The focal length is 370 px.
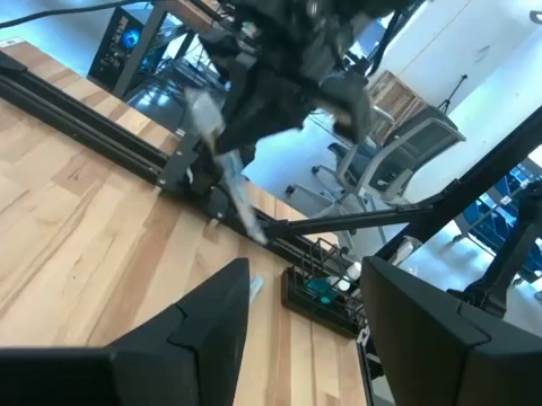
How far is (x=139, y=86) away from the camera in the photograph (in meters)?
2.03

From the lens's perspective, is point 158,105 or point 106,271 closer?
point 106,271

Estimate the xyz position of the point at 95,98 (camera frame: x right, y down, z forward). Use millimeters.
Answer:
(-325, -193, 679)

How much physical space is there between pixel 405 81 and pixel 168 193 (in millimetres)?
4318

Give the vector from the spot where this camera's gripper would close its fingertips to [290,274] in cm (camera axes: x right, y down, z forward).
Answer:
(2.3, 10.4, 52.5)

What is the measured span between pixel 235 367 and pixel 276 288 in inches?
20.97

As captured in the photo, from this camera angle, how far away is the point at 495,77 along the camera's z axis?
3921mm

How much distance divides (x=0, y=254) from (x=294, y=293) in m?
0.40

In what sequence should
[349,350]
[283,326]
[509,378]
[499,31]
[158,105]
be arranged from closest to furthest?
[509,378] → [283,326] → [349,350] → [158,105] → [499,31]

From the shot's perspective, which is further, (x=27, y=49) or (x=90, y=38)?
(x=90, y=38)

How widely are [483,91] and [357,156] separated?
2426 millimetres

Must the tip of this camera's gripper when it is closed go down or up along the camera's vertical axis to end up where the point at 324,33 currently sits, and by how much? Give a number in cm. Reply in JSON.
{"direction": "up", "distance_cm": 15.9}

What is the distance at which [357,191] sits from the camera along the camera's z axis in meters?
2.43

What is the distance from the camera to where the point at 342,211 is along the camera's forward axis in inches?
105.67

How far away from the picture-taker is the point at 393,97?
173.74 inches

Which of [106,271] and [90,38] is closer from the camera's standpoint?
[106,271]

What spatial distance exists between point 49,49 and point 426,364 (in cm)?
279.6

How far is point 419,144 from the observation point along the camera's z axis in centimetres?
240.4

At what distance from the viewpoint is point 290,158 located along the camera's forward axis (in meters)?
3.38

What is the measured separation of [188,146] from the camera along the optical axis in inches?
27.43

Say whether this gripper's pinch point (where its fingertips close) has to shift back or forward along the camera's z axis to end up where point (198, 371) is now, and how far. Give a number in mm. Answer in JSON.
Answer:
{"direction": "back", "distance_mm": 53}

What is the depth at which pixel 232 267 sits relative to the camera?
0.317ft

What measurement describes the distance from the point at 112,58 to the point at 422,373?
2.57 m

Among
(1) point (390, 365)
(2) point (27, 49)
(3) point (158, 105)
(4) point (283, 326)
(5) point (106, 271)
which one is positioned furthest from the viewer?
(3) point (158, 105)

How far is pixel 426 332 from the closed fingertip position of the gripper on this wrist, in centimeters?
4.4

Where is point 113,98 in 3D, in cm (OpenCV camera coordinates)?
(-30.8, -20.4, 72.0)

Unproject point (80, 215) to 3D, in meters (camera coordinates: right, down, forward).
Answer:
(-0.245, 0.017, 0.472)
